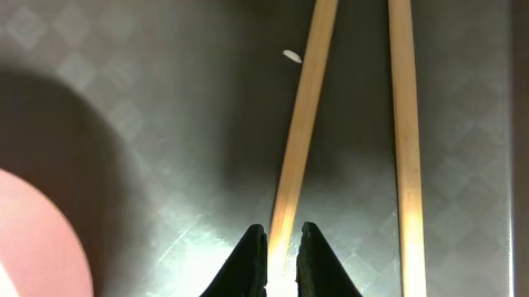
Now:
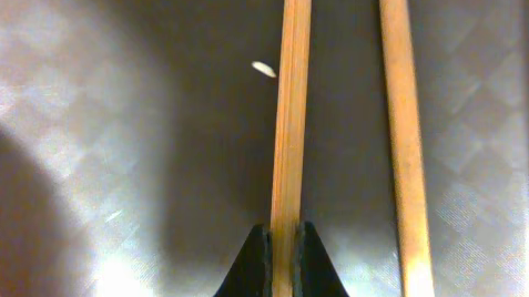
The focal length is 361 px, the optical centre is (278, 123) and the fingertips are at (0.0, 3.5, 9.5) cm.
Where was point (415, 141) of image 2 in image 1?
[413, 119]
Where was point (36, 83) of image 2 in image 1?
[112, 64]
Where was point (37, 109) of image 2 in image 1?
[111, 83]
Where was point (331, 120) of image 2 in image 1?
[345, 100]
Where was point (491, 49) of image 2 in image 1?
[483, 46]
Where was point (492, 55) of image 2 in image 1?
[484, 51]
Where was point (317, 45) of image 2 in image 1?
[338, 39]
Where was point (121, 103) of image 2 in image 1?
[176, 83]
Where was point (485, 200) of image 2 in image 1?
[473, 172]
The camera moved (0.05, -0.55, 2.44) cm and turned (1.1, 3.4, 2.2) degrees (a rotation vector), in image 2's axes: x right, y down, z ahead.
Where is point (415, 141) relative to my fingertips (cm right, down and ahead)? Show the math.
In image 1: (413, 119)
Lens distortion: small
Without the rotation = (413, 119) rotated by (-1.1, -3.4, -2.2) degrees = (389, 121)
Parallax in x = 389 - 415 = -26 px
Pixels from centre = 389 - 278 = 111 px
Depth = (focal length * move right - pixels from centre * move ahead) / parallax = (361 * 0.05 - 111 * 2.44) / (-26) = (18.05 - 270.84) / (-26) = -252.79 / (-26) = 9.7 cm
Right of the camera = (x - centre x) * depth / focal length = (415 - 278) * 9.7 / 361 = 3.7 cm
Down from the camera = (y - centre y) * depth / focal length = (141 - 123) * 9.7 / 361 = 0.5 cm
Offset = (right, down, depth) - fingertips = (3.7, 0.5, 9.7) - (0.0, 3.5, 9.5) = (3.7, -3.0, 0.2) cm
Between the fingers? no
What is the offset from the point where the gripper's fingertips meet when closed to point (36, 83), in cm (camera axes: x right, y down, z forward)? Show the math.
In image 1: (112, 64)
Lens distortion: small
Without the rotation = (112, 64) rotated by (-1.1, -3.4, -2.2) degrees = (84, 76)
Parallax in x = 84 - 36 = 48 px
Pixels from centre = 84 - 278 = -194 px
Depth = (focal length * move right - pixels from centre * move ahead) / parallax = (361 * 0.05 - (-194) * 2.44) / 48 = (18.05 - (-473.36)) / 48 = 491.41 / 48 = 10.2 cm
Right of the camera = (x - centre x) * depth / focal length = (36 - 278) * 10.2 / 361 = -6.8 cm
Down from the camera = (y - centre y) * depth / focal length = (83 - 123) * 10.2 / 361 = -1.1 cm
Offset = (right, down, depth) - fingertips = (-6.8, -1.1, 10.2) - (0.0, 3.5, 9.5) = (-6.8, -4.6, 0.7) cm
Between the fingers? no
